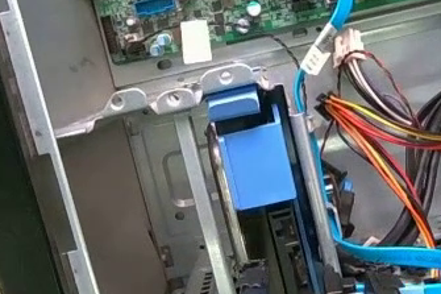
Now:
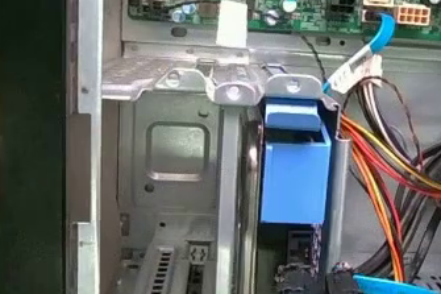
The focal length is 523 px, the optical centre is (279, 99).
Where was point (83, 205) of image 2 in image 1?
[66, 235]
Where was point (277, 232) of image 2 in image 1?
[256, 217]
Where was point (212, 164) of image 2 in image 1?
hidden
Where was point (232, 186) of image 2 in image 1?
[202, 186]
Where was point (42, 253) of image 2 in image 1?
[41, 287]
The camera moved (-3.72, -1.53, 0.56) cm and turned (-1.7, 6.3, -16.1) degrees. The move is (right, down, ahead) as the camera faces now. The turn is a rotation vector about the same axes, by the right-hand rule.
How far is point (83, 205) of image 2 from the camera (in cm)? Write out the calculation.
Same point in image 1: (66, 235)
Lens distortion: small
With the camera's turn undone = (66, 235) rotated by (1.7, -6.3, 16.1) degrees = (-32, 150)
Disparity in x = -32 - 83 = -115 px
Pixels from centre = -32 - 279 = -311 px
Depth = (focal length * move right - pixels from centre * move ahead) / disparity = (523 * (-3.72) - (-311) * 0.56) / (-115) = (-1945.56 - (-174.16)) / (-115) = -1771.4 / (-115) = 15.4 cm
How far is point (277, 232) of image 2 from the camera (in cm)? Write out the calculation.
Same point in image 1: (256, 217)
Lens distortion: small
With the camera's turn undone = (256, 217) rotated by (1.7, -6.3, 16.1) degrees = (169, 183)
Disparity in x = 169 - 277 = -108 px
Pixels from centre = 169 - 279 = -110 px
Depth = (focal length * move right - pixels from centre * move ahead) / disparity = (523 * (-3.72) - (-110) * 0.56) / (-108) = (-1945.56 - (-61.6)) / (-108) = -1883.96 / (-108) = 17.4 cm
